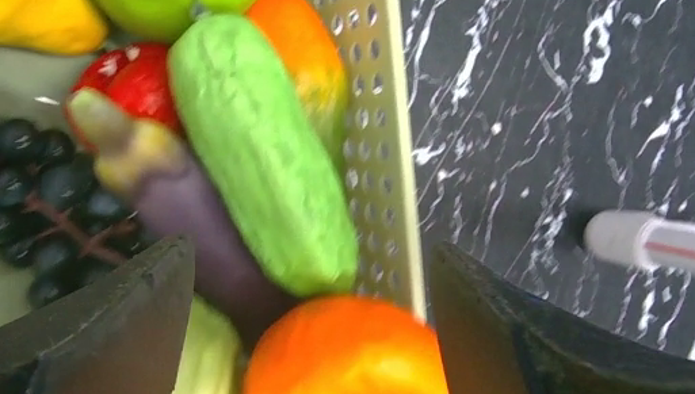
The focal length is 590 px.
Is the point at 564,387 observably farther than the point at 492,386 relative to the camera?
No

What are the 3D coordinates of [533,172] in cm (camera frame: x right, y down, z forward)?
(12.1, -1.6, 39.0)

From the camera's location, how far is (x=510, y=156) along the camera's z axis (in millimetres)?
380

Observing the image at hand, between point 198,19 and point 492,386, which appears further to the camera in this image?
point 198,19

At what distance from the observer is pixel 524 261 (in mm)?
395

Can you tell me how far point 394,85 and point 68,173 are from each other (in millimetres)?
140

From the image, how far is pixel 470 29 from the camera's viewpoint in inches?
14.01

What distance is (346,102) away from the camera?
0.26 metres

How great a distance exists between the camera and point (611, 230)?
0.39 meters

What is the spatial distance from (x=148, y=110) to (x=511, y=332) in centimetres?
17.8

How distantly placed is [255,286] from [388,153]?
8.1 centimetres

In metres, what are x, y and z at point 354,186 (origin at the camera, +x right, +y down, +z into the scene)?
(0.003, -0.005, 0.286)

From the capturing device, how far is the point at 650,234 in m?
0.36

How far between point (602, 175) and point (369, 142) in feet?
0.73

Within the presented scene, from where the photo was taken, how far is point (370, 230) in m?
0.28

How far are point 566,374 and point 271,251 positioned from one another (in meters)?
0.17

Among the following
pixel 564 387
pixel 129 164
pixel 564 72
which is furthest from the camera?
pixel 564 72

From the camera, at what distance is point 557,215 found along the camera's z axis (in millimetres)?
402

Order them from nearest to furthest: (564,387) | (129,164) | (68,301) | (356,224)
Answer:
(564,387) → (68,301) → (129,164) → (356,224)

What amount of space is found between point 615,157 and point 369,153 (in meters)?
0.23

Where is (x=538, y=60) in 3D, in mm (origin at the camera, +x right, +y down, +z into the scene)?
(123, -88, 381)

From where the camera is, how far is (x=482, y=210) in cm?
37.6

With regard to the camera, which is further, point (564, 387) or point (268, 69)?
point (268, 69)
